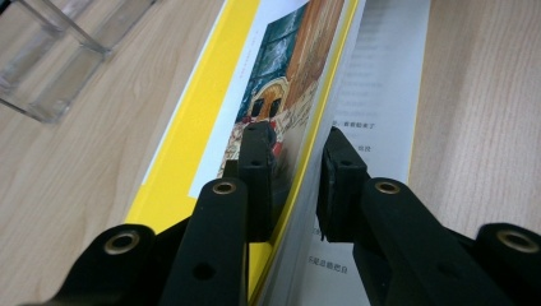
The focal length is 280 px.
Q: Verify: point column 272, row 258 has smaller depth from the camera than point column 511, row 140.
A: Yes
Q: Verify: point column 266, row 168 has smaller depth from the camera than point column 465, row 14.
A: Yes
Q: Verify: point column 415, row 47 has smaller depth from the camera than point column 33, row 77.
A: Yes
